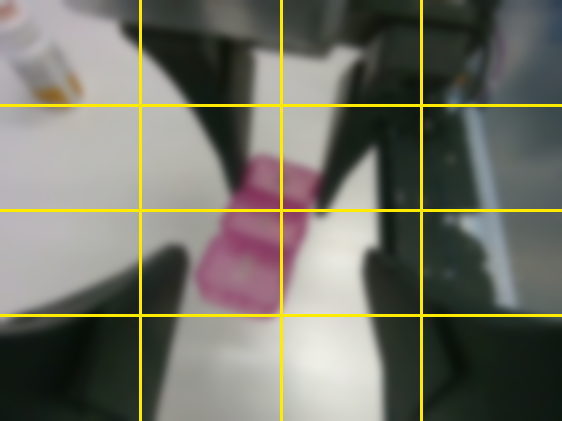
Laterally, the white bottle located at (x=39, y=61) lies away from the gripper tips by 240 millimeters left.
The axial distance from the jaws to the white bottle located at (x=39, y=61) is 259 millimeters.
